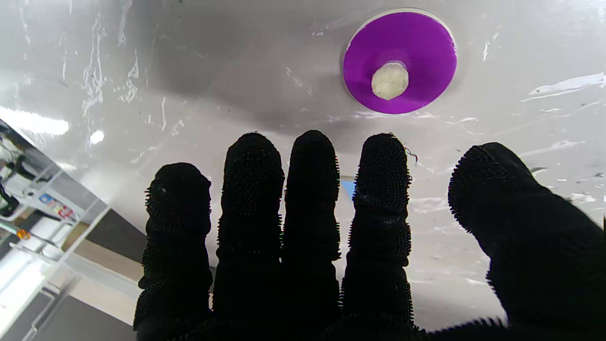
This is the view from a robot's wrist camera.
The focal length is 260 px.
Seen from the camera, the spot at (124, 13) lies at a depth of 4.9 in.
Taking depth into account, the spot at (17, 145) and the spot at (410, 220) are 124.9 in apart.
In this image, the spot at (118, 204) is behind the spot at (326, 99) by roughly 9.9 in.
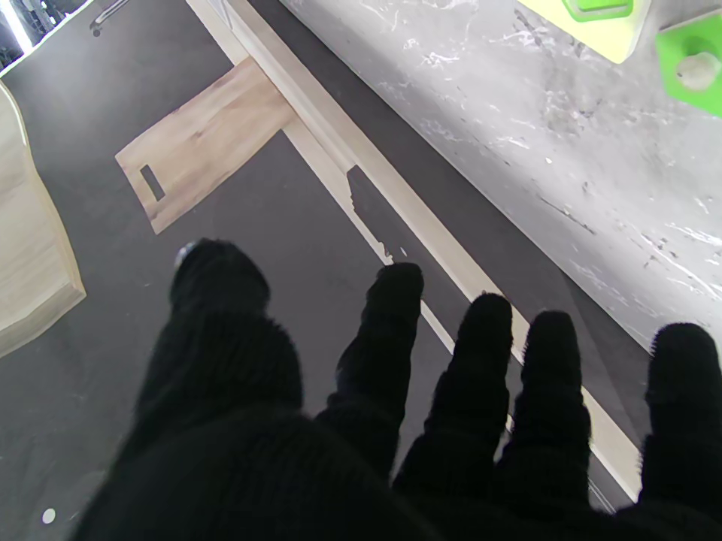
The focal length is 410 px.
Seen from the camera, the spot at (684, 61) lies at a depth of 5.8 in.
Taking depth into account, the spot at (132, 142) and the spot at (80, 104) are 5.8 in apart.
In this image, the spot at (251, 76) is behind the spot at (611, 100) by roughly 20.7 in.
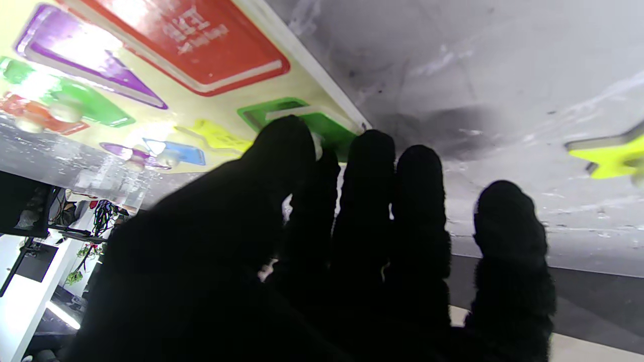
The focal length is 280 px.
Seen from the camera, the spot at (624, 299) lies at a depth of 11.6 in.
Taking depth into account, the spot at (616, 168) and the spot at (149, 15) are 6.6 in apart.
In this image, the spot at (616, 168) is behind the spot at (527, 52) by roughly 1.4 in.
